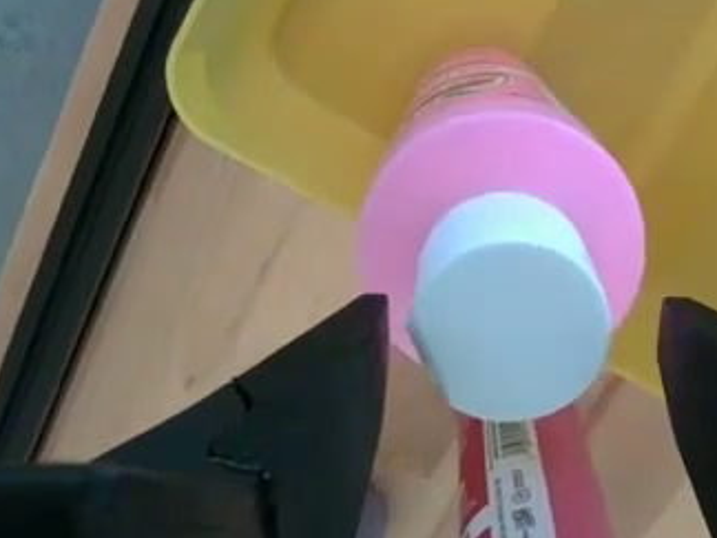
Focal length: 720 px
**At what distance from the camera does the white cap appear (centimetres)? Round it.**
9 centimeters

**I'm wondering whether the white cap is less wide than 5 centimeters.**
yes

